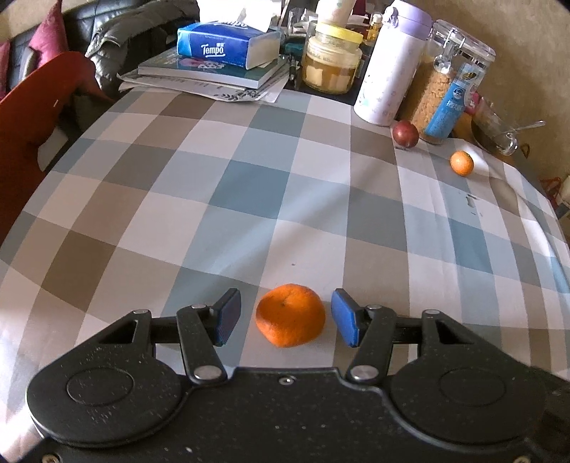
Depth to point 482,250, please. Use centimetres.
25.4 centimetres
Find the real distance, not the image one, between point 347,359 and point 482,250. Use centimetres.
21.8 centimetres
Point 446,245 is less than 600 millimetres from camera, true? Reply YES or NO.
YES
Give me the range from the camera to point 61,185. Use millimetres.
216 millimetres
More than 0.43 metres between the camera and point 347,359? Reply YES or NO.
NO
